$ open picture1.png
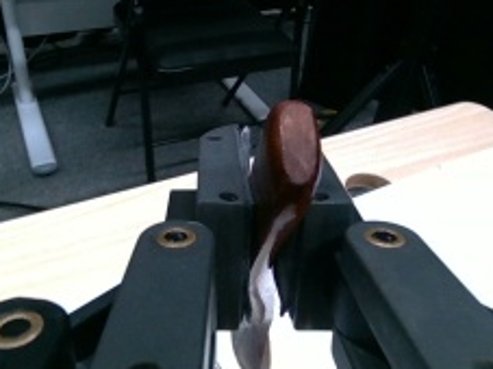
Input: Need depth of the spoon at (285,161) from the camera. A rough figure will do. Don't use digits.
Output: Eight centimetres
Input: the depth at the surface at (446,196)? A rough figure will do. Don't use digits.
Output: Forty-one centimetres
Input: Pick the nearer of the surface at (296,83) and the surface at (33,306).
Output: The surface at (33,306)
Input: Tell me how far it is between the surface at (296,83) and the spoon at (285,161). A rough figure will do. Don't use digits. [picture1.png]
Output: One hundred twenty-two centimetres
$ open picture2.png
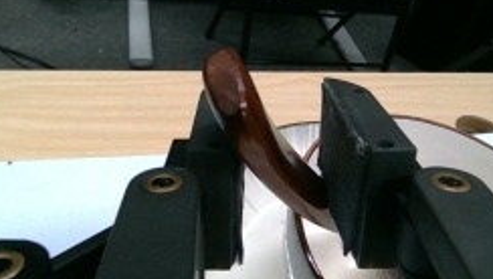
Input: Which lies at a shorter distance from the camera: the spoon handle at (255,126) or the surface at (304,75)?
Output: The spoon handle at (255,126)
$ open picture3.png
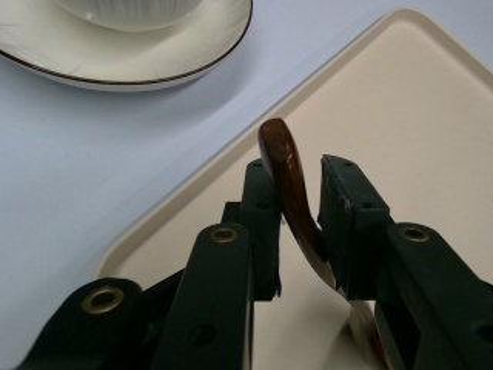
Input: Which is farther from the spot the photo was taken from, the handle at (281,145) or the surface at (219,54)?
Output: The surface at (219,54)
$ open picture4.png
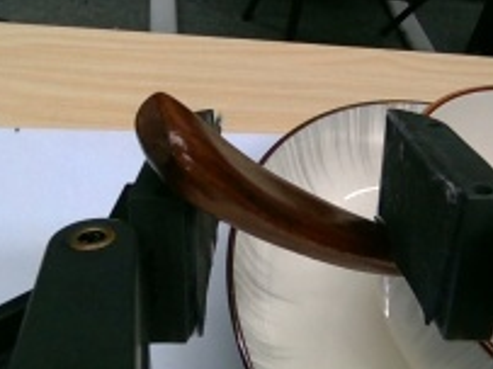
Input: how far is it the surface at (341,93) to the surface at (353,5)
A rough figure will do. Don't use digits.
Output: One hundred thirty-eight centimetres
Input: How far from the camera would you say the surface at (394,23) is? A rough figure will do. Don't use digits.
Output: One hundred forty-four centimetres
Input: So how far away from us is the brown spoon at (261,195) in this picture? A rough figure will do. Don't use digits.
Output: Eight centimetres
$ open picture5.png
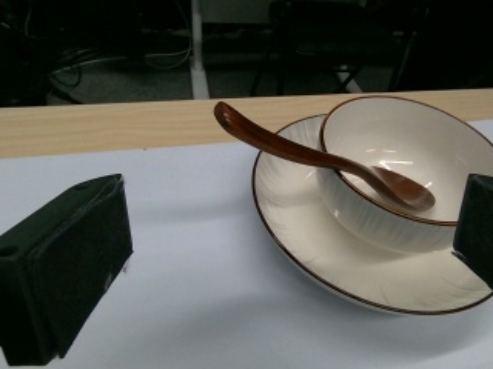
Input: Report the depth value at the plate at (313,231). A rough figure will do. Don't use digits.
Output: Twenty-three centimetres
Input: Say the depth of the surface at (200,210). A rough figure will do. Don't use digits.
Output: Twenty-five centimetres
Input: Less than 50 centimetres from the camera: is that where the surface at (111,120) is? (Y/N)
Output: Y
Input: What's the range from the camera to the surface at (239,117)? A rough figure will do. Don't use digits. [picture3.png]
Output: Twenty-three centimetres
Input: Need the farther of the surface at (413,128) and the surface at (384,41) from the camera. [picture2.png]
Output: The surface at (384,41)
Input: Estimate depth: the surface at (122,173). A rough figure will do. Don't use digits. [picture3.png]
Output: Twenty centimetres
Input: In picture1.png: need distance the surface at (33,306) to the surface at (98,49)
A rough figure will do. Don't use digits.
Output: Two hundred three centimetres
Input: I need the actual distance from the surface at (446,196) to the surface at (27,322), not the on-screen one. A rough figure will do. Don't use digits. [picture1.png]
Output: Forty centimetres
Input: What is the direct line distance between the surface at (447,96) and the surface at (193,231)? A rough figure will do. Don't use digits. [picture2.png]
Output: Thirty-six centimetres
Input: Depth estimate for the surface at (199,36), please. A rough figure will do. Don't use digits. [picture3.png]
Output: Twenty-four centimetres
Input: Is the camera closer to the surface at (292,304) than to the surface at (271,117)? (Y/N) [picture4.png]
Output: Y
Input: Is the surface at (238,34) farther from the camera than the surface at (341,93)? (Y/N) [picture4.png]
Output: Y
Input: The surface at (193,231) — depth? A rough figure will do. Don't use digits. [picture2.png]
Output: Six centimetres
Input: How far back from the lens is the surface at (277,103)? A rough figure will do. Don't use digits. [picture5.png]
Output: Thirty-nine centimetres
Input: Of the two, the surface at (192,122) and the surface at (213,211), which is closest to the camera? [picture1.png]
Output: The surface at (213,211)
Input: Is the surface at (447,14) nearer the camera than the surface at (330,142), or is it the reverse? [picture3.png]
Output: The surface at (330,142)
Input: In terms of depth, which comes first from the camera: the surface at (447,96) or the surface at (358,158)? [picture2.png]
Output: The surface at (358,158)
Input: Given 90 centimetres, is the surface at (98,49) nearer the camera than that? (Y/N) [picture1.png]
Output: N
